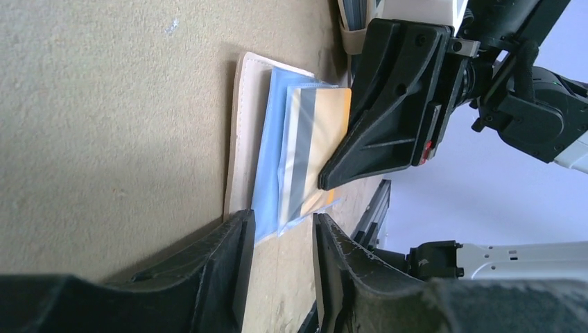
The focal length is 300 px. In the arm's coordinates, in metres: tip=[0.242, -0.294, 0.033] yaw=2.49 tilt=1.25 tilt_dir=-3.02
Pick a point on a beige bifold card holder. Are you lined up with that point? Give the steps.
Beige bifold card holder: at (290, 109)
Going straight down, the gripper lands at: (238, 211)
Offset right in the image ≈ 0.019 m
Offset up in the image ≈ 0.054 m
Image right, in the arm's axes = (cos(yaw), sin(yaw)) = (cos(2.49), sin(2.49)) = (-0.795, 0.606)
Image up, in the arm's axes = (-sin(yaw), cos(yaw)) = (-0.606, -0.795)
Move = offset right × image right + offset up × image up = 0.019 × (-0.795, 0.606) + 0.054 × (-0.606, -0.795) = (-0.048, -0.031) m
Target = tip + move = (0.242, -0.294) + (-0.048, -0.031) = (0.194, -0.325) m
Distance to move = √((-0.048)² + (-0.031)²) = 0.057 m
Lined up (within 0.02 m)? 0.057 ≥ 0.02, so no
